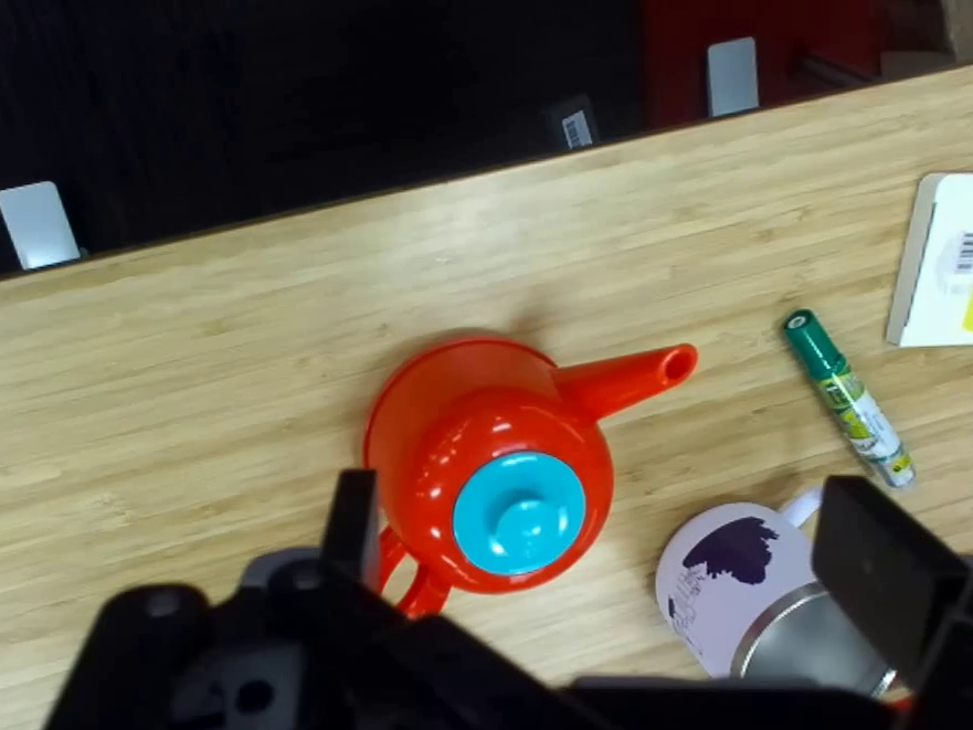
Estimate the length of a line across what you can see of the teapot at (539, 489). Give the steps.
Real size ≈ 10.9 cm
Edge pixels: (522, 344), (550, 579)
Size in pixels = √((550 - 522)² + (579 - 344)²) = 237 px
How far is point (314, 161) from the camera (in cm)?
133.2
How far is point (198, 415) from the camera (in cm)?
38.9
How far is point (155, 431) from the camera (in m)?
0.388
